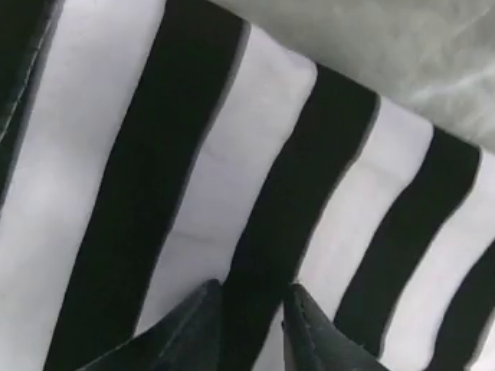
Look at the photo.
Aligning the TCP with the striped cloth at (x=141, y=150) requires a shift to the left.
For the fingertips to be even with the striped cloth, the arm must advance 1.3 cm.
